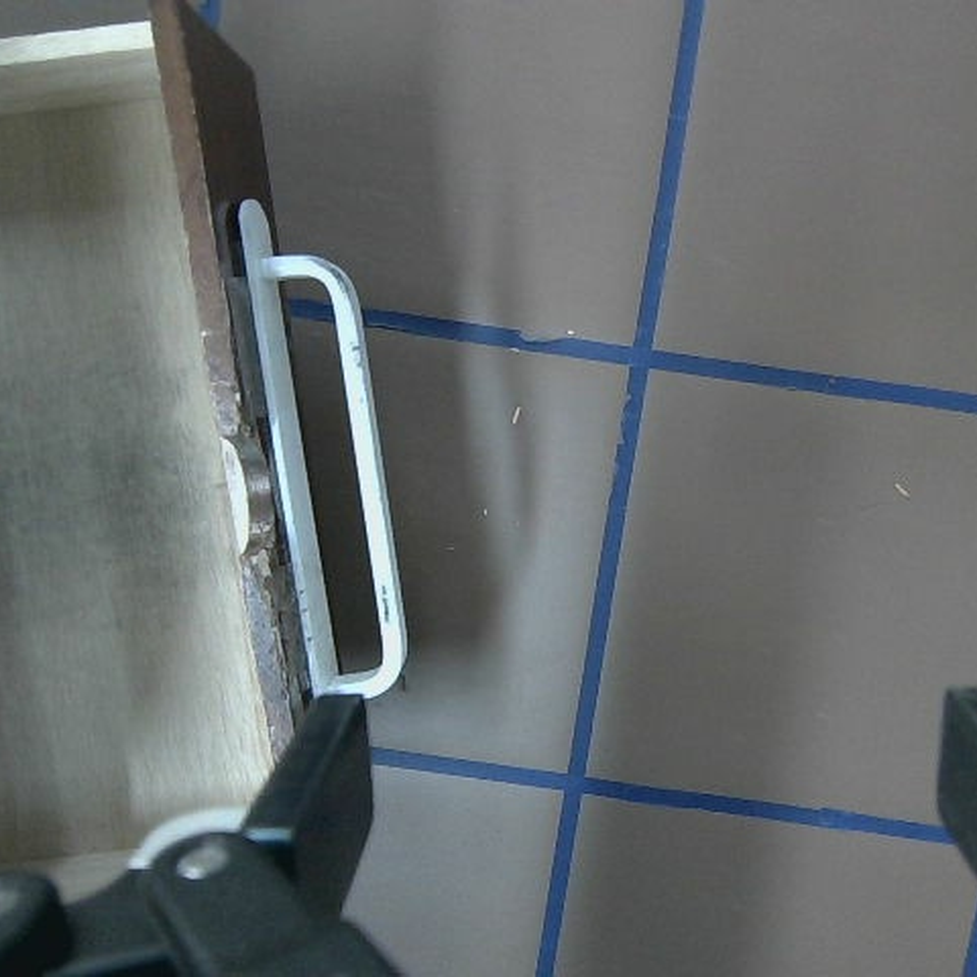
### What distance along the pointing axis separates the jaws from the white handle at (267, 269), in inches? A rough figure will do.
8 in in the pointing direction.

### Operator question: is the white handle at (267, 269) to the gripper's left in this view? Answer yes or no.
yes

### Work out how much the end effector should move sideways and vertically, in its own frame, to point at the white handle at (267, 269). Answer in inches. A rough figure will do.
Move 5 in to the left and 3 in up.

